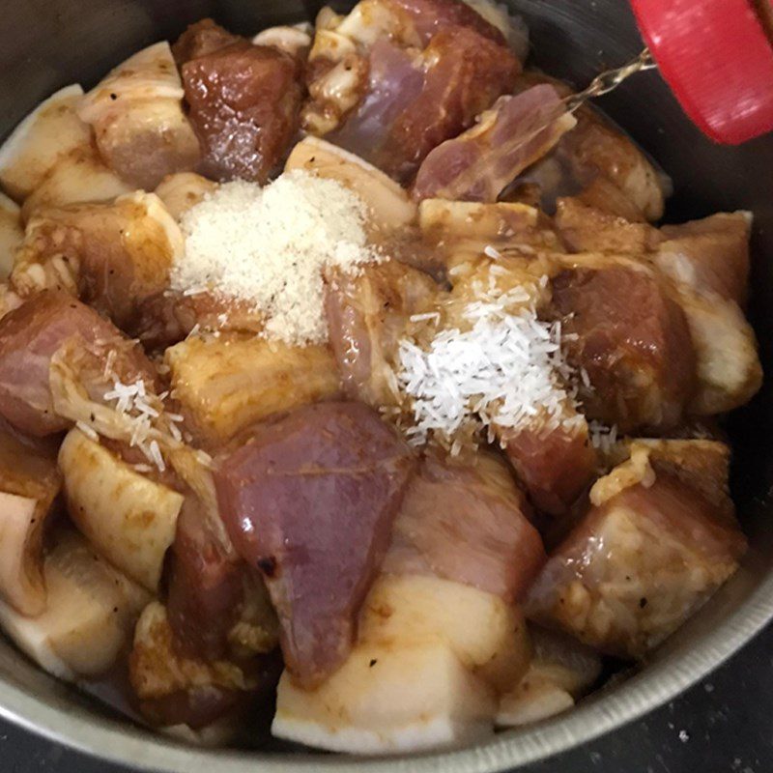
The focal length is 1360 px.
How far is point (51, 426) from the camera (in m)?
0.341
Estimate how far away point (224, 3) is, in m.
0.426
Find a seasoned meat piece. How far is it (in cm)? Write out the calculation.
Position in the image: (316, 520)
Endpoints: (306, 684), (320, 404)
Apparent size = √((320 − 306)² + (684 − 404)²) = 280 px
Physical size ≈ 6.5 cm
Distance from the camera = focal length × physical size / apparent size = 1360 × 6.5 / 280 = 31.6 cm
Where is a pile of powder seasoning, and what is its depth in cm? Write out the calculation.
Position in the image: (275, 248)
Endpoints: (173, 268), (366, 237)
Apparent size = √((366 − 173)² + (268 − 237)²) = 195 px
Physical size ≈ 5.2 cm
Distance from the camera = focal length × physical size / apparent size = 1360 × 5.2 / 195 = 36.3 cm
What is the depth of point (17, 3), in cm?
38.8
